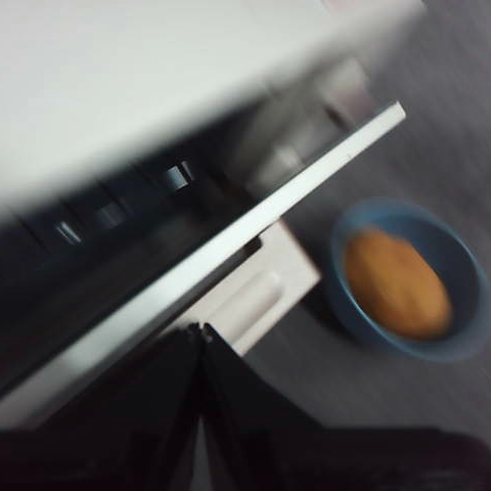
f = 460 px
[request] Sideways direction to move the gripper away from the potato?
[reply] left
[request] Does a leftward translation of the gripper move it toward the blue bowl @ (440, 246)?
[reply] no
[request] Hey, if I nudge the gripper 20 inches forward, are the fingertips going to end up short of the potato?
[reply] no
